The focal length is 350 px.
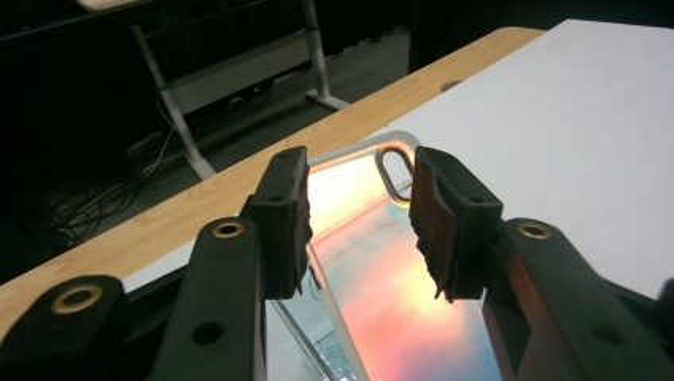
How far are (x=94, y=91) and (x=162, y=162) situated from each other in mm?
407

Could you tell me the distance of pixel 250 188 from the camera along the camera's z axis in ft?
1.14

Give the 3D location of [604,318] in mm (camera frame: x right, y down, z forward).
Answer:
(42, 20, 54)

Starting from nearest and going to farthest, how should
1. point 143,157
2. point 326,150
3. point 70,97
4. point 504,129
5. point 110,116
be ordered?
point 504,129
point 326,150
point 70,97
point 110,116
point 143,157

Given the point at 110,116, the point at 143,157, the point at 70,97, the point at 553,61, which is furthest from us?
the point at 143,157

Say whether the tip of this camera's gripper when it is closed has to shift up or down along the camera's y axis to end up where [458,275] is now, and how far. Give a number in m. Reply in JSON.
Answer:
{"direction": "down", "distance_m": 0.019}

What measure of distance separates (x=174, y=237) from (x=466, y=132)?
0.29m

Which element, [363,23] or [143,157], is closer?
[143,157]

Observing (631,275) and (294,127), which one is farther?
(294,127)

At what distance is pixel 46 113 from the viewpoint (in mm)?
1235

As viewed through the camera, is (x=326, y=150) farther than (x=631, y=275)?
Yes

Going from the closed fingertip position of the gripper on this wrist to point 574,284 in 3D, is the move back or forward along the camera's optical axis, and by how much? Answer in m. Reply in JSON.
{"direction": "back", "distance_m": 0.051}

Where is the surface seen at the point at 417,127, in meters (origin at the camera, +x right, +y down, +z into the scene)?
(0.083, -0.064, 0.354)

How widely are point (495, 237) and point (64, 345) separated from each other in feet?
0.28

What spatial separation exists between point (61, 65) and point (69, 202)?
0.62 meters

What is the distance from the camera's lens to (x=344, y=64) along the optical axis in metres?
2.17

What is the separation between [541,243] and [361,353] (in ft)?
0.28

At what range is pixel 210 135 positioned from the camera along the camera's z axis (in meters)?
1.72

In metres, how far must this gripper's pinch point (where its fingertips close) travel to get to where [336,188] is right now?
0.06

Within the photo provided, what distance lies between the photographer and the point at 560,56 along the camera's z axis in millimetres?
434

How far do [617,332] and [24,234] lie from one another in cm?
162.7

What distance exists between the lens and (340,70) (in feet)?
6.91

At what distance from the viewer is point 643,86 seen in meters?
0.35

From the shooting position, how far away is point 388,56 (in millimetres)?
2177

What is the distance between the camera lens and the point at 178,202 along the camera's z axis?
0.35 meters

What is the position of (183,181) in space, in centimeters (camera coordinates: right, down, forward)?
(-66.7, -3.8, 150.0)

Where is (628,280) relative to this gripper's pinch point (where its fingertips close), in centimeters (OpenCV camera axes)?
(16.0, 5.0, 8.7)
